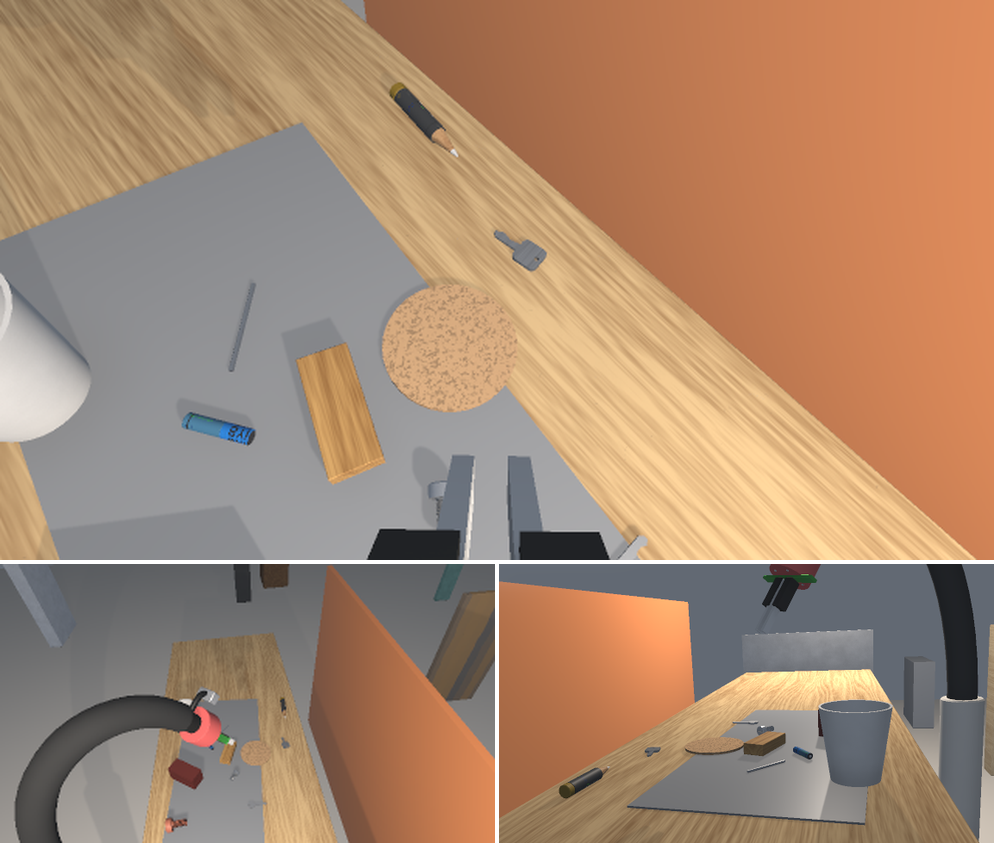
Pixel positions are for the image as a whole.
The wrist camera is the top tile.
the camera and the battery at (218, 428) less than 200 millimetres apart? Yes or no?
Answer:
no
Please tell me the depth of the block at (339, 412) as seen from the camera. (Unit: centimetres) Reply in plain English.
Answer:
The block at (339, 412) appears at a camera distance of 32.6 centimetres.
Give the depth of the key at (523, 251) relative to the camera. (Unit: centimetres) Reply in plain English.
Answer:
The key at (523, 251) appears at a camera distance of 42.6 centimetres.
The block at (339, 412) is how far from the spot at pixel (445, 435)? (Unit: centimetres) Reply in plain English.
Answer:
The Euclidean distance from the spot at pixel (445, 435) to the block at (339, 412) measures 7.2 centimetres.
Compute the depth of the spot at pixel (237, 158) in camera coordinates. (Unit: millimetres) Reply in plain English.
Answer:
Seen from the camera, the spot at pixel (237, 158) lies at a depth of 442 millimetres.
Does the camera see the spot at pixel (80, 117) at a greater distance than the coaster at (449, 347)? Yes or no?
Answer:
yes
